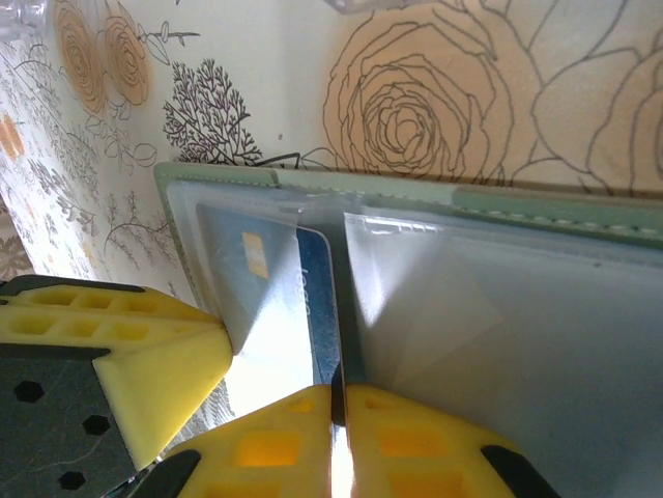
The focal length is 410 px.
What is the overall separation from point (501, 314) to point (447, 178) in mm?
24

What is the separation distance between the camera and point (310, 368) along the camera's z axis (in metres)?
0.111

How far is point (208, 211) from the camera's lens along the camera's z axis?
11.8 cm

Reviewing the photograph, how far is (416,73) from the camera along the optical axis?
6.3cm

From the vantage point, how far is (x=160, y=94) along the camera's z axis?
0.121 m

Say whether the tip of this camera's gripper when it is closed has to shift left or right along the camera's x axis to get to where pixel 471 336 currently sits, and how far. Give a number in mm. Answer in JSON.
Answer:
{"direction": "right", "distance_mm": 23}

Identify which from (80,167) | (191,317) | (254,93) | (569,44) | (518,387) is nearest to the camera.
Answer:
(569,44)

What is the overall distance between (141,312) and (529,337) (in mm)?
109

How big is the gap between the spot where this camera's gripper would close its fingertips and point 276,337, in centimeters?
3.2

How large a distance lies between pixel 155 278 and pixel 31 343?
0.088 metres

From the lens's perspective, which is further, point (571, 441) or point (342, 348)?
point (342, 348)

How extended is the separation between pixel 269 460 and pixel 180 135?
3.68 inches

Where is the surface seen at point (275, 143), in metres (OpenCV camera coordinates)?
(-0.014, -0.024, 0.093)

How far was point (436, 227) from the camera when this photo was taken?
6.9cm

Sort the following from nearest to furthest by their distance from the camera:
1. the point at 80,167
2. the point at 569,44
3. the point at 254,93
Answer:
the point at 569,44 < the point at 254,93 < the point at 80,167

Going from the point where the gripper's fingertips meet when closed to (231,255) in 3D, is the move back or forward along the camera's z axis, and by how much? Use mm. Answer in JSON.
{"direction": "forward", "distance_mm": 25}

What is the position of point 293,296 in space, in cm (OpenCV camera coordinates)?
(-1.0, 1.2, 10.4)

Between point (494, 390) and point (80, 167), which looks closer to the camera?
point (494, 390)

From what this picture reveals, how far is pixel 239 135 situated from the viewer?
101mm

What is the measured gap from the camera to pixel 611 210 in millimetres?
52

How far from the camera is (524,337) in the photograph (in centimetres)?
6.6

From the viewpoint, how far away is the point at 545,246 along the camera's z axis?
58 millimetres

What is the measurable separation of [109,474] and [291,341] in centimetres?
5.9

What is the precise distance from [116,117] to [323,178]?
4.19 inches

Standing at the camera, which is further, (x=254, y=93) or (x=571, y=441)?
(x=254, y=93)

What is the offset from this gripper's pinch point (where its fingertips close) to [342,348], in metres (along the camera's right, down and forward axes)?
(0.001, -0.011, 0.005)

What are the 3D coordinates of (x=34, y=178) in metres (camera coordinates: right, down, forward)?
(-0.214, -0.050, 0.285)
